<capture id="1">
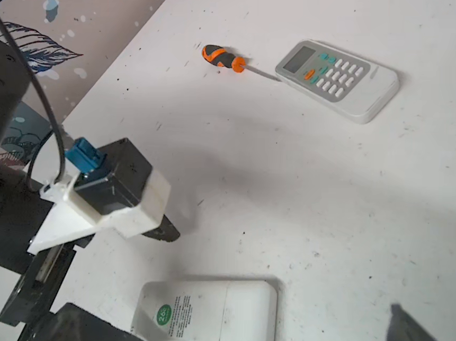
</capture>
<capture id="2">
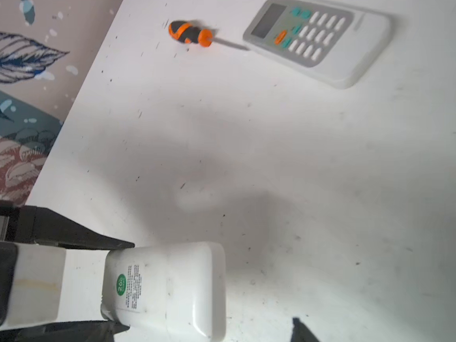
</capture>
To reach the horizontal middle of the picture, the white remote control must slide left.
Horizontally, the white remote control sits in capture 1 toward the right.
